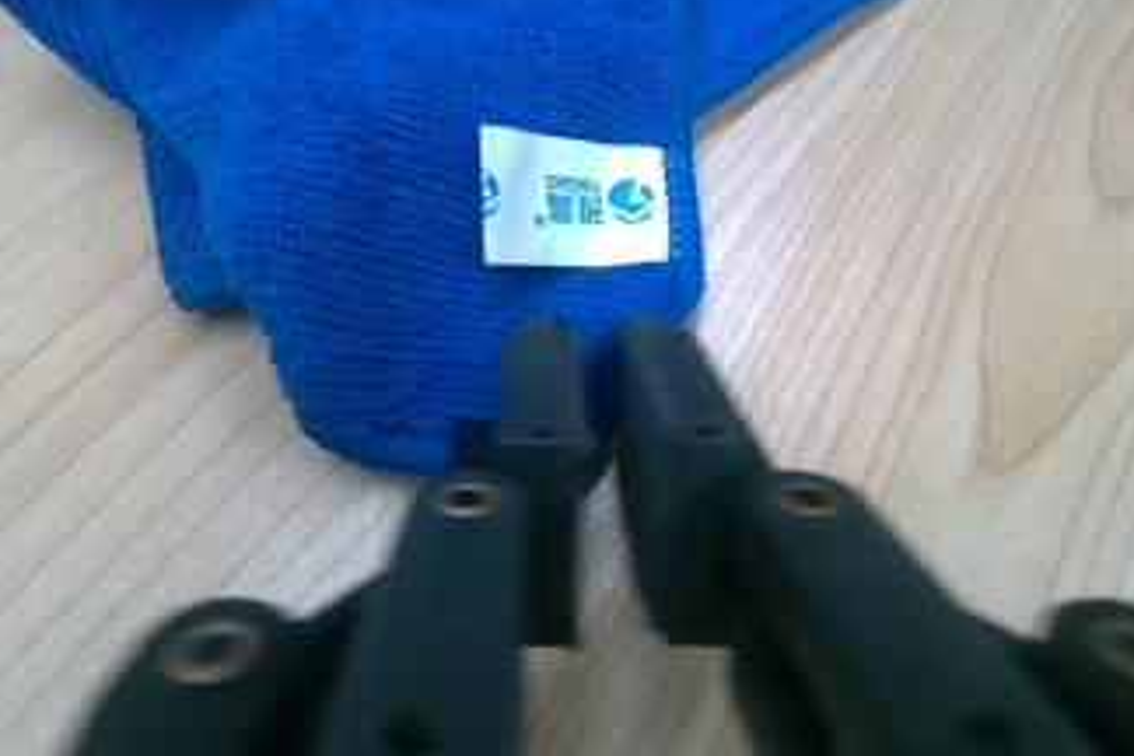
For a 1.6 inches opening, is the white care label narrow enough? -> yes
